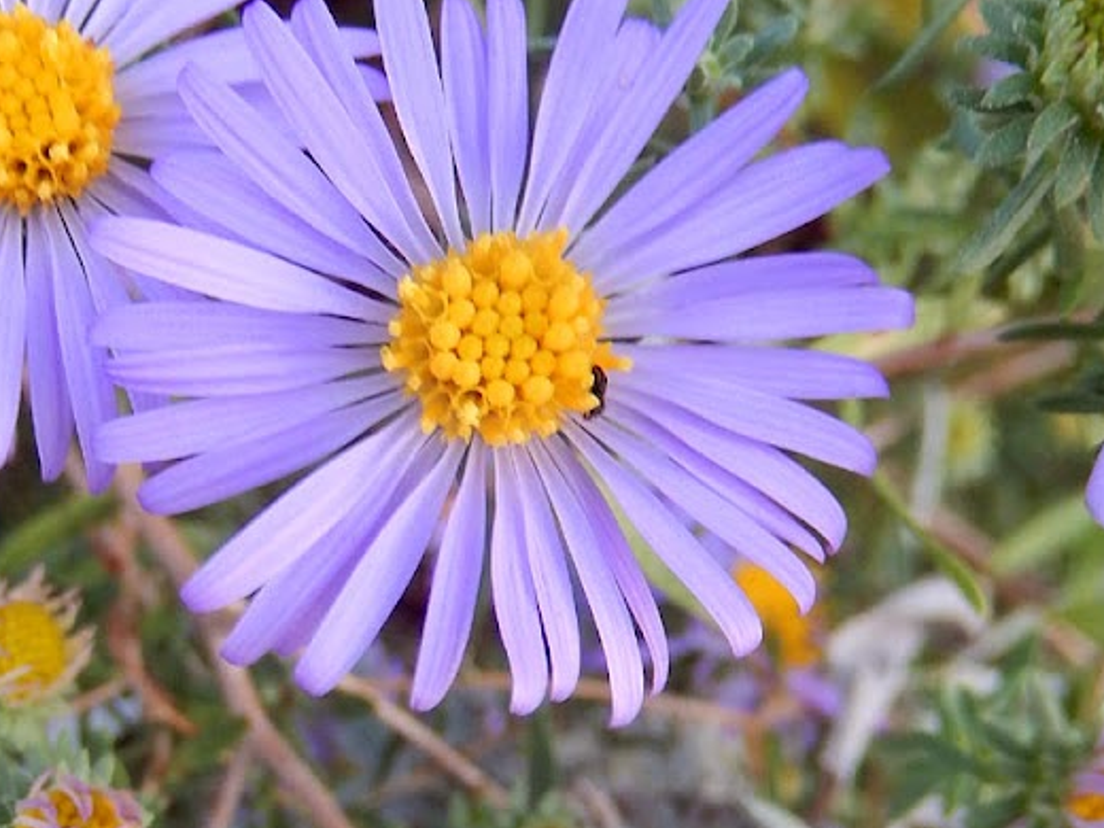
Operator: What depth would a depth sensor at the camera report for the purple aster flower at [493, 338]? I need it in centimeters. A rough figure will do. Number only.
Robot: 15
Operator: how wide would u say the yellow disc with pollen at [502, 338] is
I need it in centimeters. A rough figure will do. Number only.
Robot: 1
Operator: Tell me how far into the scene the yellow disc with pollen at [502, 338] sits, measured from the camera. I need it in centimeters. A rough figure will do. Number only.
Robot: 15
